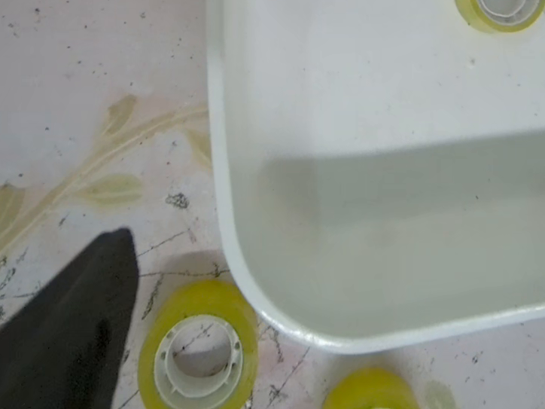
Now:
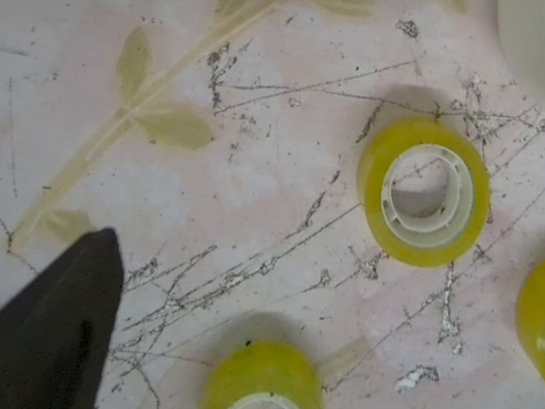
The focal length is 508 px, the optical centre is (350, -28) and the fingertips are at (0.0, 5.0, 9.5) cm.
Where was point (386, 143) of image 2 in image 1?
[160, 319]
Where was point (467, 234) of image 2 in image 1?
[241, 389]
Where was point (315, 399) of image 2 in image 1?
out of view
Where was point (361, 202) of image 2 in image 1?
[139, 385]
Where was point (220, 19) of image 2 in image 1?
out of view
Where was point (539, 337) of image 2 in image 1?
out of view
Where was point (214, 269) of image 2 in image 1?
out of view
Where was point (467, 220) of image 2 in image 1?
[240, 375]
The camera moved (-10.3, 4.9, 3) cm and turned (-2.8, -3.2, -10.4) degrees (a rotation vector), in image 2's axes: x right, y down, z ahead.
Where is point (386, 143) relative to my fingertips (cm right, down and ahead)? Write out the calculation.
Match in image 1: (160, 319)
Lens distortion: small
Corrected for the turn = (160, 319) rotated by (2.8, 3.2, 10.4) degrees = (143, 242)
Shift in x = 143 - 386 = -243 px
Pixels from centre = 143 - 350 = -207 px
Depth = (focal length × move right - pixels from centre × move ahead) / shift = (508 × (-10.3) - (-207) × 3) / (-243) = (-5232.4 - (-621)) / (-243) = -4611.4 / (-243) = 19.0 cm
Right of the camera ≈ 1.4 cm
Down from the camera ≈ 6.0 cm
Offset = (right, down, depth) - fingertips = (1.4, 6.0, 19.0) - (0.0, 5.0, 9.5) = (1.4, 1.0, 9.5) cm
Would closing now pinch that exact spot? no
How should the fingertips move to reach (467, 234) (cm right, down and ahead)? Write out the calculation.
Match in image 1: (241, 389)
Lens distortion: small
Corrected for the turn = (241, 389) rotated by (2.8, 3.2, 10.4) degrees = (206, 321)
Shift in x = 206 - 467 = -261 px
Pixels from centre = 206 - 350 = -144 px
Depth = (focal length × move right - pixels from centre × move ahead) / shift = (508 × (-10.3) - (-144) × 3) / (-261) = (-5232.4 - (-432)) / (-261) = -4800.4 / (-261) = 18.4 cm
Right of the camera ≈ 4.2 cm
Down from the camera ≈ 8.9 cm
Offset = (right, down, depth) - fingertips = (4.2, 8.9, 18.4) - (0.0, 5.0, 9.5) = (4.2, 3.9, 8.9) cm
Would closing now pinch that exact spot? no
